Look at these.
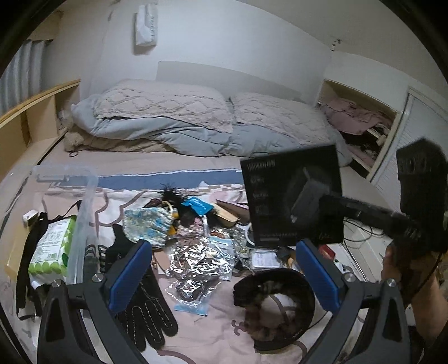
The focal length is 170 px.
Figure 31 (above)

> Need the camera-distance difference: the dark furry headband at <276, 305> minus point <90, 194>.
89 millimeters
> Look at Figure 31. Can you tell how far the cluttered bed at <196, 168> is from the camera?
651 millimeters
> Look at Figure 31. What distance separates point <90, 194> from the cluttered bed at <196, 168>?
463 millimeters
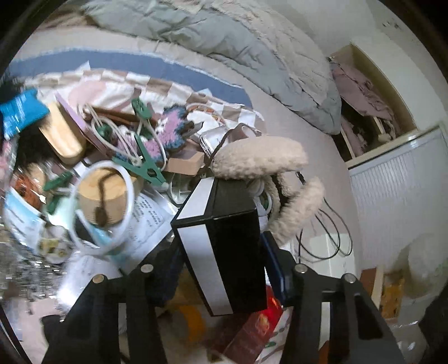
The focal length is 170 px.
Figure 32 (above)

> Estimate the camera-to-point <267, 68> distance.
479 millimeters
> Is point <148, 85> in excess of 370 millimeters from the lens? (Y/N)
N
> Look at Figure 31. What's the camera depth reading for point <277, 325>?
262 millimeters
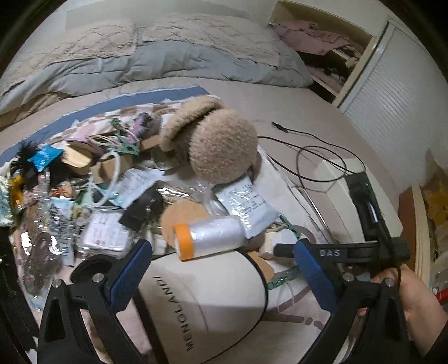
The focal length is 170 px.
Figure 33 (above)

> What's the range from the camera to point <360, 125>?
661 millimeters
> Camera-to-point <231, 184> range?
260 millimeters
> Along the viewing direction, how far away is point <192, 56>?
491 millimeters
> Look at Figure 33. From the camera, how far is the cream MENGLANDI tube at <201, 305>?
144 millimeters
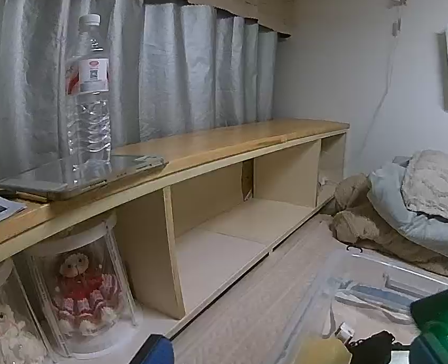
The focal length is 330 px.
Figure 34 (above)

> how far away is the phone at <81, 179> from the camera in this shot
356 millimeters
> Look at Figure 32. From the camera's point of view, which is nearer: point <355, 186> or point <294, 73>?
point <294, 73>
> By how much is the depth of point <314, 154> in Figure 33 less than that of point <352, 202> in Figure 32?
335 millimeters
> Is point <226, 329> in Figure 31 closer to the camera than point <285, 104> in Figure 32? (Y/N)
Y
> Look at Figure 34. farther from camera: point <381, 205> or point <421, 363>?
point <381, 205>
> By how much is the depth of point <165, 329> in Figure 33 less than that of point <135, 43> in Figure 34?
627 millimeters
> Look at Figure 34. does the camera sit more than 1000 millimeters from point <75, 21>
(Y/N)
N
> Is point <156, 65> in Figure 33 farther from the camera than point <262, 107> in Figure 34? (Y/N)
N
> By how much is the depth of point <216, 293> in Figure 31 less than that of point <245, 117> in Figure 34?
801 millimeters
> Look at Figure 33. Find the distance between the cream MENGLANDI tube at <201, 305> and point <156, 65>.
663 millimeters
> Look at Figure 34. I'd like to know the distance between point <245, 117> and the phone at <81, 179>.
818 millimeters
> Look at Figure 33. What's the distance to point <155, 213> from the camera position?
220 millimeters
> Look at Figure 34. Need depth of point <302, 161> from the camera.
1031 millimeters
